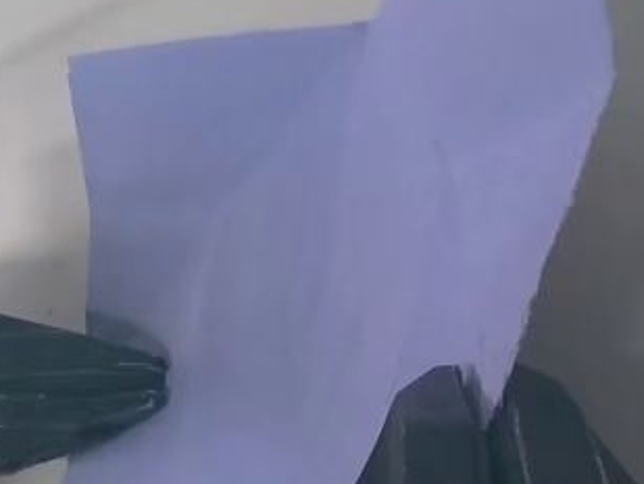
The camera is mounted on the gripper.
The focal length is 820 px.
Range to the point at [51, 44]?
25.8 cm
At what distance from the camera does the point at [238, 165] appear?
16.8 cm
which is deeper the point at [274, 316] or the point at [132, 249]
the point at [132, 249]
the point at [155, 368] or the point at [315, 167] nearer to camera
the point at [315, 167]
What's the range from the camera to the point at [155, 466]?
17.3 cm
